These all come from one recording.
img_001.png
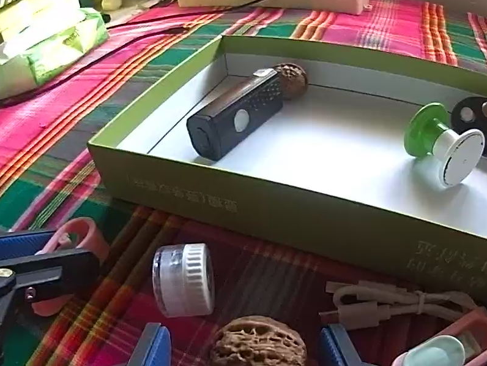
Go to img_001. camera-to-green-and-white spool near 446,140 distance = 0.159 m
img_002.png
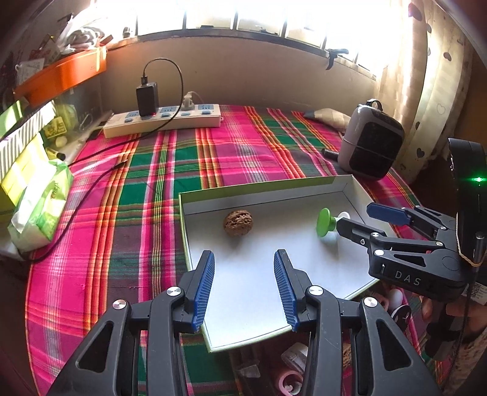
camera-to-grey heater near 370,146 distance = 0.252 m
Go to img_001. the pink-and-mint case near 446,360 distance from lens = 0.099 m
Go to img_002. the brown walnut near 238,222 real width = 0.029 m
